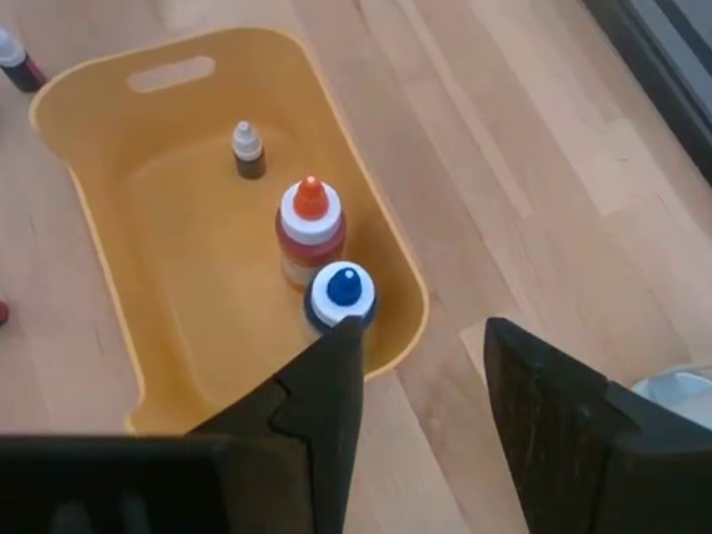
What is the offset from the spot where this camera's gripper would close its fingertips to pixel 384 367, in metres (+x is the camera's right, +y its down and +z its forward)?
(-0.004, 0.026, 0.108)

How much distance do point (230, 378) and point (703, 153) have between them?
381 millimetres

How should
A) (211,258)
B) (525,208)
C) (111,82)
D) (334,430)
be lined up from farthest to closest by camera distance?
(525,208) > (211,258) > (111,82) > (334,430)

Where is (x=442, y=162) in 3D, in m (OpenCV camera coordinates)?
(0.063, -0.075, 0.345)

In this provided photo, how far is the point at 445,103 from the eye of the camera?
0.362 metres

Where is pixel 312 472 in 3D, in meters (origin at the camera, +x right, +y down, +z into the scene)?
(-0.005, 0.025, 0.058)

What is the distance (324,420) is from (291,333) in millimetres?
236

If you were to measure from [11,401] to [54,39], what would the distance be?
0.246 metres

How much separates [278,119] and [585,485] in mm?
304

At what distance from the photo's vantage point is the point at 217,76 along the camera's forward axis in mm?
289

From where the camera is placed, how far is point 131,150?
307mm

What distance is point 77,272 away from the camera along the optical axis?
0.983 ft

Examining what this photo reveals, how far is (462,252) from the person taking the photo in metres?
0.324

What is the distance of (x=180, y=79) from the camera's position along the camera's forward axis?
11.22 inches

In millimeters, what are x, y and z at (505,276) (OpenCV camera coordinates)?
(101, 6, 321)

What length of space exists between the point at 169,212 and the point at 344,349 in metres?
0.260

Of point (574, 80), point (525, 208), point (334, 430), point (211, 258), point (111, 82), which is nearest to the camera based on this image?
point (334, 430)

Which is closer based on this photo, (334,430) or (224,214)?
(334,430)

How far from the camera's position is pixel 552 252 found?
0.329 meters

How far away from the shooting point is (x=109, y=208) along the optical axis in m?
0.288

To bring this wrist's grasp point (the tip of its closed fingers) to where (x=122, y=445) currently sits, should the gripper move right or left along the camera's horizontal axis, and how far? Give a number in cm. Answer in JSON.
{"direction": "left", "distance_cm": 3.4}

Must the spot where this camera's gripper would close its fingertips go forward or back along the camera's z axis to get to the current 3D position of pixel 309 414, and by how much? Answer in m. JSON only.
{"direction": "back", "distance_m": 0.044}

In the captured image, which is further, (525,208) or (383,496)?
(525,208)

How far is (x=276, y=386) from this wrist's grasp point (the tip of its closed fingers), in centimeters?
4.6

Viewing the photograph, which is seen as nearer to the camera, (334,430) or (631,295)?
(334,430)

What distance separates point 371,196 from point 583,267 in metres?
0.175

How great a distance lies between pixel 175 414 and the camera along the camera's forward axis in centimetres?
24.7
